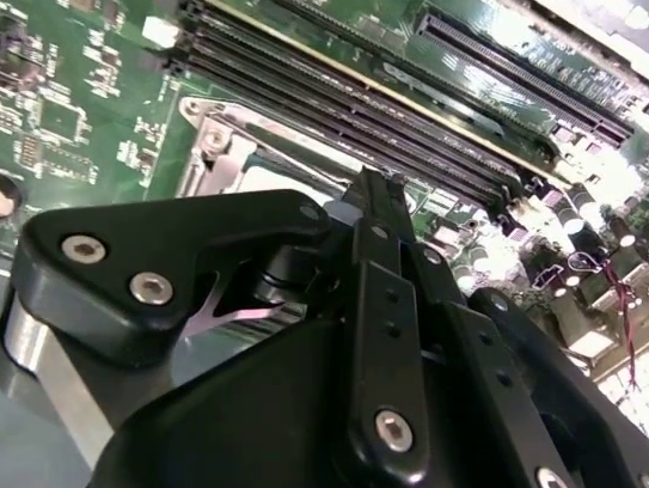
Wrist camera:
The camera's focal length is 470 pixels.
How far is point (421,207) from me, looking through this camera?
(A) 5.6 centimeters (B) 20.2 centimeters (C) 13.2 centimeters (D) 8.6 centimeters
(B) 20.2 centimeters
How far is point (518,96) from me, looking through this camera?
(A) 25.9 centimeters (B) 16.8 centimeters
(B) 16.8 centimeters
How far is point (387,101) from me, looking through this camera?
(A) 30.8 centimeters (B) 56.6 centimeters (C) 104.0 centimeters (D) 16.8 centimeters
(D) 16.8 centimeters
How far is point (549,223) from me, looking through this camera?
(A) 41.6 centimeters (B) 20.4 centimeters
(B) 20.4 centimeters
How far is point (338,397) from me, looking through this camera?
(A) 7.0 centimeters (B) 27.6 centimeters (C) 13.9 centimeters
(A) 7.0 centimeters
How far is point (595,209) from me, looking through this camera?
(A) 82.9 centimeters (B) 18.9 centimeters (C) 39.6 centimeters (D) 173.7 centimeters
(B) 18.9 centimeters
